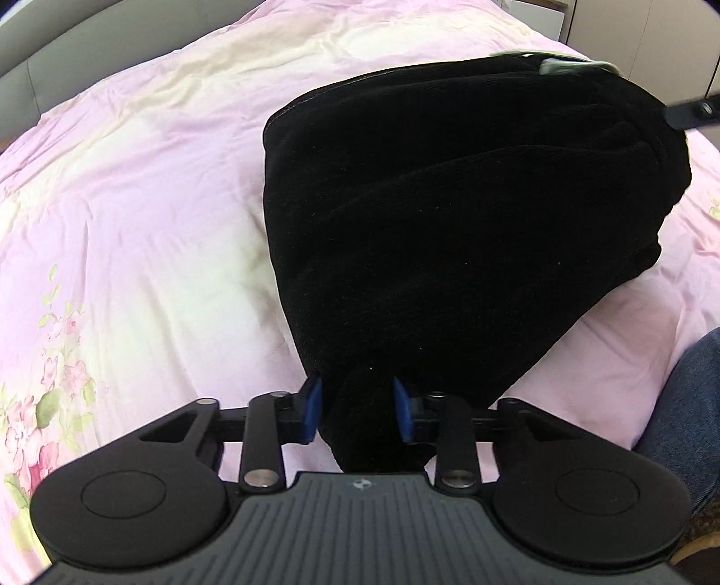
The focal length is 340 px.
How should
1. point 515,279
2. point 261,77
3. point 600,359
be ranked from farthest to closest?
point 261,77 → point 600,359 → point 515,279

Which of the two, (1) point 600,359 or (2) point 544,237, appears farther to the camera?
(1) point 600,359

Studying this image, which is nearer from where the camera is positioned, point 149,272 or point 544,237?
point 544,237

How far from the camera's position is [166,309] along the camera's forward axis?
0.741 feet

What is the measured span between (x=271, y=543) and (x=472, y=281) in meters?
0.14

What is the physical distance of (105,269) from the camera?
245mm

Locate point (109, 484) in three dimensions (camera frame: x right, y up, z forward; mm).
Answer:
(-50, -37, 44)

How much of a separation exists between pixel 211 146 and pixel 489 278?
33.2cm

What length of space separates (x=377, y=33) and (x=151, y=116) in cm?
44.6

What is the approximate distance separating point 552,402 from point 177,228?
33.0 cm

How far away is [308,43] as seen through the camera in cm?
44.9

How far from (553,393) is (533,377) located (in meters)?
0.02

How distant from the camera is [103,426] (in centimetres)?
18.3

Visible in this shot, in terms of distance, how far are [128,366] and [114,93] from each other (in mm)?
607

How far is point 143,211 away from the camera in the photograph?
0.28 m

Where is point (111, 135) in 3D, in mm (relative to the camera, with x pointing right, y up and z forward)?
(-395, 255, 367)

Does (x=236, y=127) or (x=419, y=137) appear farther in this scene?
(x=236, y=127)

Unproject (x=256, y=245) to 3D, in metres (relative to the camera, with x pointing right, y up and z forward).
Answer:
(-0.083, 0.041, 0.252)

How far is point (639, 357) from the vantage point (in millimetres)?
200

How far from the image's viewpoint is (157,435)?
69mm

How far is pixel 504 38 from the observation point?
0.52 m

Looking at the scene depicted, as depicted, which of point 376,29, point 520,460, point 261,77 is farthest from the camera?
point 376,29

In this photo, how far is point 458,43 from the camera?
1.612 feet
